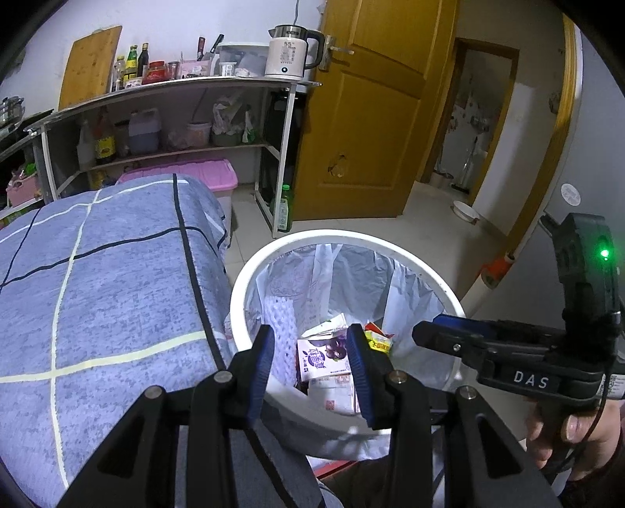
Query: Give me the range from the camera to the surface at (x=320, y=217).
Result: The surface at (x=320, y=217) sits about 1.32 m away.
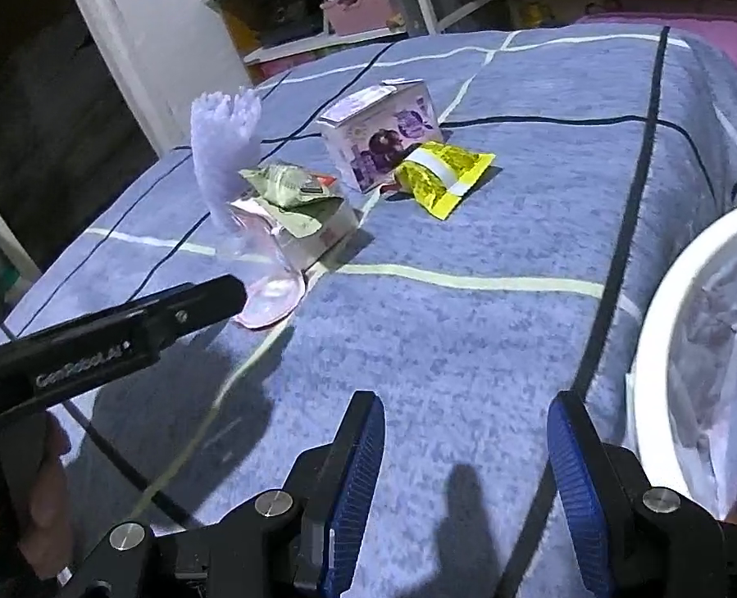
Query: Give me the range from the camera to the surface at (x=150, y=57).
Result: The surface at (x=150, y=57) sits about 1.29 m away.
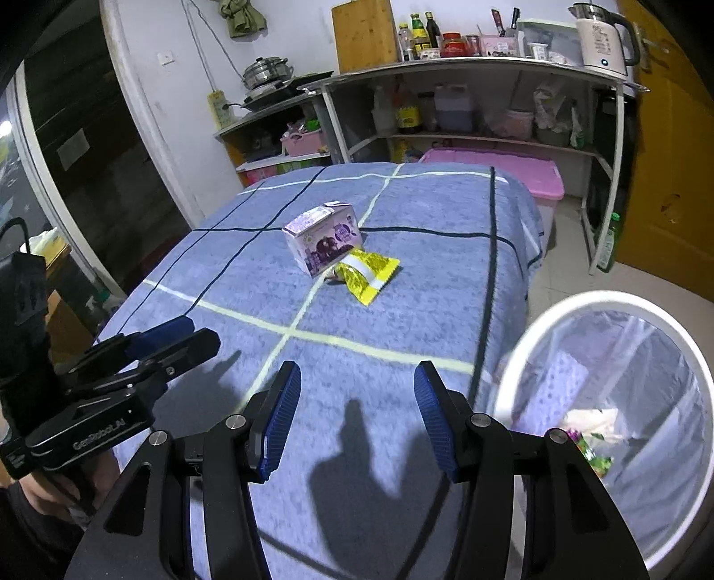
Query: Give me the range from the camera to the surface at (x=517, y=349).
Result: The surface at (x=517, y=349) sits about 0.17 m away.
